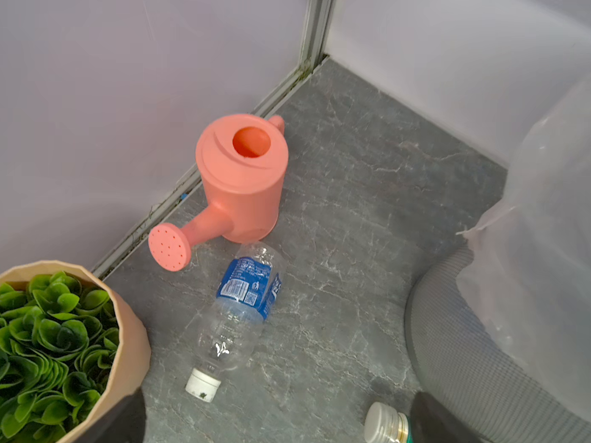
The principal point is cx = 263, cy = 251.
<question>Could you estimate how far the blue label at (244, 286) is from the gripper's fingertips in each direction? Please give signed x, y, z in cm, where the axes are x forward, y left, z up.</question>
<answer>[21.1, 2.7, 1.4]</answer>
